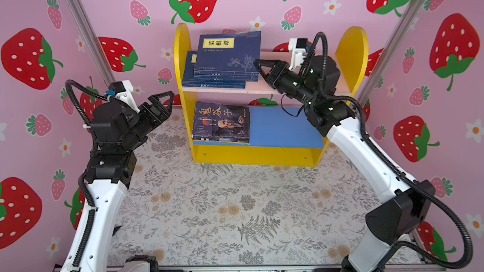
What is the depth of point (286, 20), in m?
0.95
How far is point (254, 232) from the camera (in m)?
0.85
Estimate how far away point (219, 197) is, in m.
0.94
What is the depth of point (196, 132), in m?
0.90
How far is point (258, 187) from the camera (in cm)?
96.2
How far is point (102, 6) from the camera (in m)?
0.90
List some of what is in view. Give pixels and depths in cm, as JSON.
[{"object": "dark portrait cover book", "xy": [213, 121], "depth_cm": 93.3}]
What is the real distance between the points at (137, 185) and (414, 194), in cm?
87.6
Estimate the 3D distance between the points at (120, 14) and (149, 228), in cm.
79.1
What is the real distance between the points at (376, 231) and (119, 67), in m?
1.10
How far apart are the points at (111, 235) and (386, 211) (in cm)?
51.2
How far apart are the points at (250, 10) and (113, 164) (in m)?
0.74
